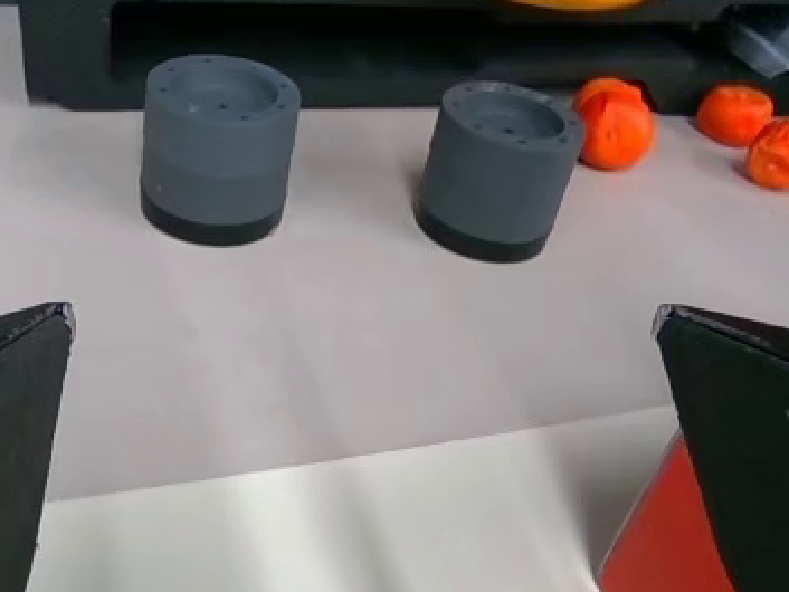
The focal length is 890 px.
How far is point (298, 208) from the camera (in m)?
0.389
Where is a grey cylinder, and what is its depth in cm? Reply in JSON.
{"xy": [501, 161], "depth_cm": 35.3}
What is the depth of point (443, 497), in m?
0.255
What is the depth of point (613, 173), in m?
0.470
